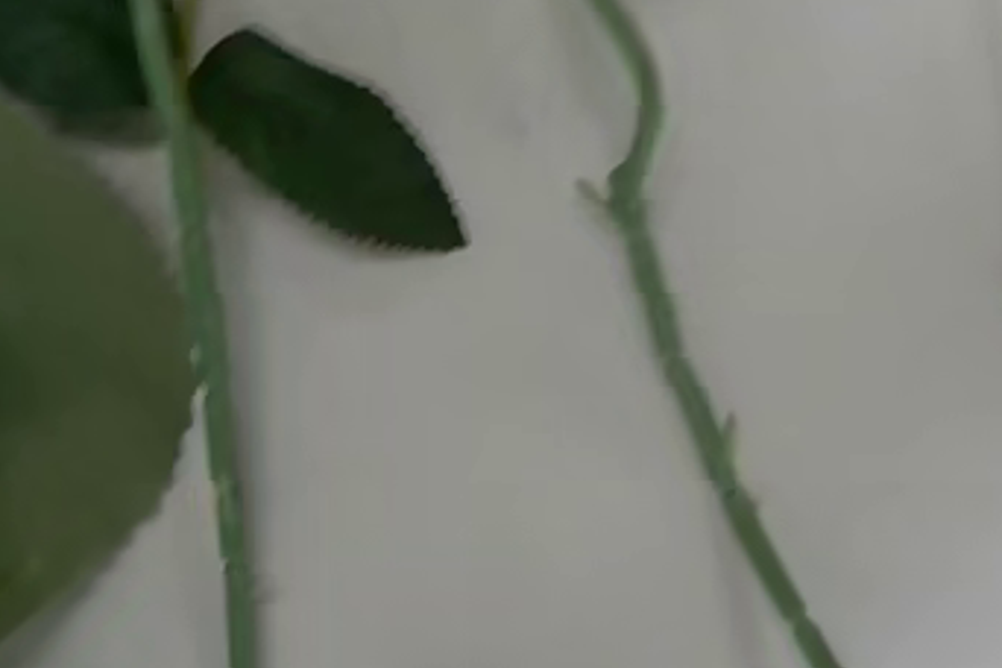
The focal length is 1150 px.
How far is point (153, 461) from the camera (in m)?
0.214
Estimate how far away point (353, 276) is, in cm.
22.5
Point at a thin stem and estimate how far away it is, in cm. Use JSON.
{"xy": [713, 440], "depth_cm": 24.7}
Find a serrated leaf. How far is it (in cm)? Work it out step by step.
Position in the image: (338, 153)
Edges: (202, 61), (465, 237)
Size in pixels = √((465 - 202)² + (237 - 61)²) = 316 px
True size ≈ 6.0 cm
Depth = focal length × true size / size in pixels = 1150 × 6.0 / 316 = 21.8 cm
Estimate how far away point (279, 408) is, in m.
0.222
